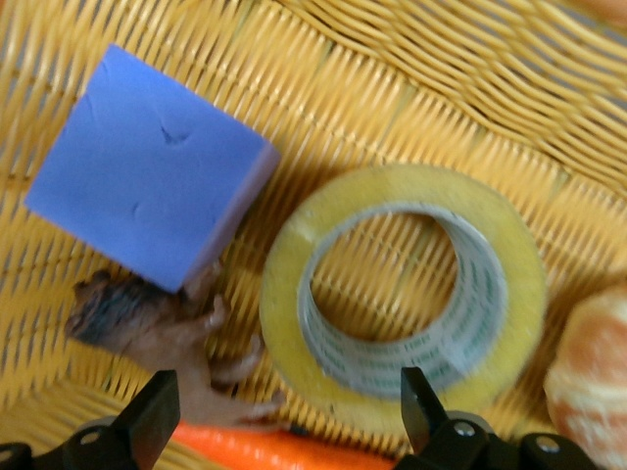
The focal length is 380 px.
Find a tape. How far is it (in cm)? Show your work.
Pixel: (473, 352)
Edges: (266, 340), (536, 249)
Apparent size = sqrt((536 - 266)^2 + (340 - 249)^2) = 285 px
True size: about 10.6 cm
Depth = focal length * true size / apparent size = 380 * 10.6 / 285 = 14.1 cm
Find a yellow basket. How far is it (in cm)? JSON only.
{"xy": [504, 92], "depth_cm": 15.7}
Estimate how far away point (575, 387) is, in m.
0.166
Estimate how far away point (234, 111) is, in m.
0.173
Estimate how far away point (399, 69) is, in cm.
16.9
